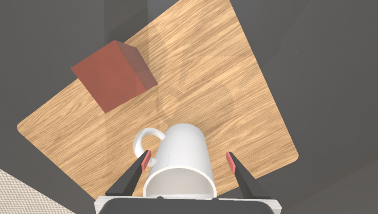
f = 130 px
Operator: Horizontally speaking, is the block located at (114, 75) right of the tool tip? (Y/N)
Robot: N
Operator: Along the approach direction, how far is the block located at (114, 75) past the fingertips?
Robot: approx. 22 mm
